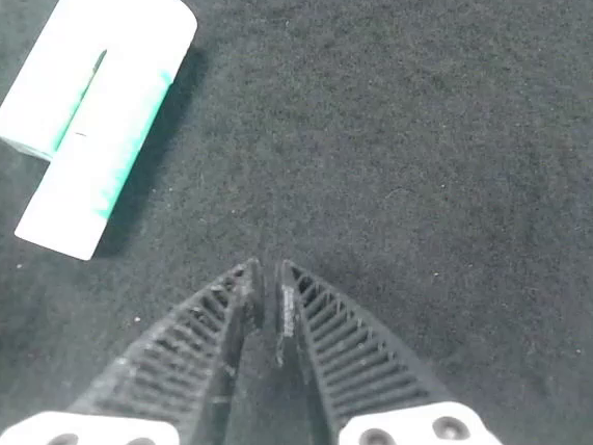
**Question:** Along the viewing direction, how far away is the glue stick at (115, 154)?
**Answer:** 13.4 cm

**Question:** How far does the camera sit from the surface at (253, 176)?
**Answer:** 15.5 cm

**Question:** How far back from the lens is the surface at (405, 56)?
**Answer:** 17.2 cm

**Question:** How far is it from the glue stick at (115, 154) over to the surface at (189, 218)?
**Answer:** 3.0 cm

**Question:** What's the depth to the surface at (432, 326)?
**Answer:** 15.7 cm

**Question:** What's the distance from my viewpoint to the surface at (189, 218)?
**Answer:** 15.0 cm

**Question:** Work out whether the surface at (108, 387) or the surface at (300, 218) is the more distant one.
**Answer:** the surface at (300, 218)

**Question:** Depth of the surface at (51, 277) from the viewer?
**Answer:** 14.0 cm

